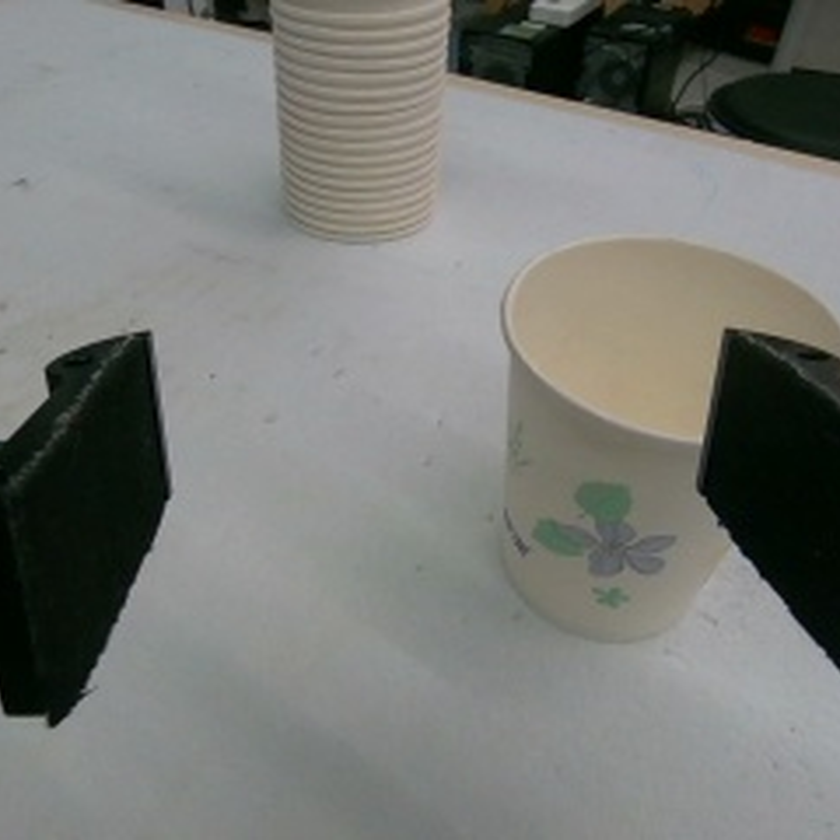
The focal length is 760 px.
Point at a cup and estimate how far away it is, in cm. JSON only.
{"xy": [631, 463], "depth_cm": 14.7}
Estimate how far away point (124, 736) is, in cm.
17.4
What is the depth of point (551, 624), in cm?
19.7
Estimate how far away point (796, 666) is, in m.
0.189
